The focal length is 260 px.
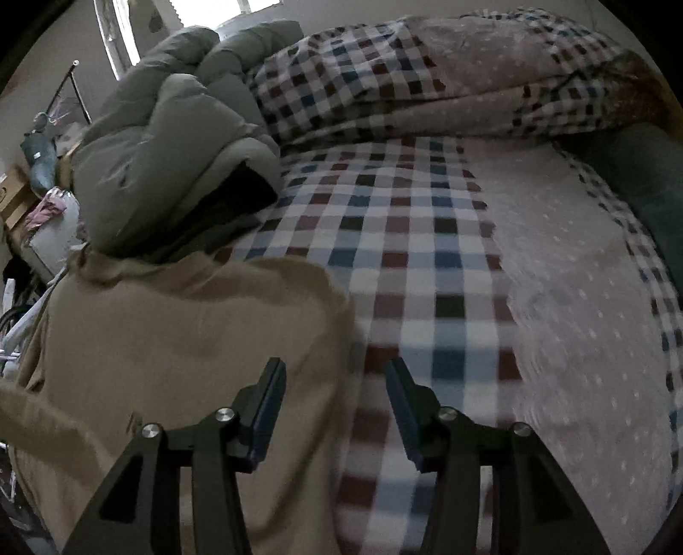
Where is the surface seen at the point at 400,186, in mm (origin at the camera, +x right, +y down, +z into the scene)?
(82, -142, 315)

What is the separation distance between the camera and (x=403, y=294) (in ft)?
0.711

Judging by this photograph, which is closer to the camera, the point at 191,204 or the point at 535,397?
the point at 535,397

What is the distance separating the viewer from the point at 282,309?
8.97 inches

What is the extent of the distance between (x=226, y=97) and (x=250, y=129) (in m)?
0.132

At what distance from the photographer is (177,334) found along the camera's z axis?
0.658 feet

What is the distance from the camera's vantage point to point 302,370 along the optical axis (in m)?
0.183

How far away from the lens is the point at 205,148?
267mm

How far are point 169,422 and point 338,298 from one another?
0.558 feet

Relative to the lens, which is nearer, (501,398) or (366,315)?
(501,398)

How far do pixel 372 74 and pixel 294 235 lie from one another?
30.5 centimetres

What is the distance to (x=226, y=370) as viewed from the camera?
19.0 cm

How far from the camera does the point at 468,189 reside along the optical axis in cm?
29.0

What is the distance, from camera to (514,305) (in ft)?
0.599

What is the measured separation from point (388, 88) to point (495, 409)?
17.45 inches

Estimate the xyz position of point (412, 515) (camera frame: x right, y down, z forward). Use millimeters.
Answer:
(49, 143, 120)

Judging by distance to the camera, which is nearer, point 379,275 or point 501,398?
point 501,398

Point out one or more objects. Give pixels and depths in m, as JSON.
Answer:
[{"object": "checked bedsheet", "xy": [410, 265], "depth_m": 0.232}]
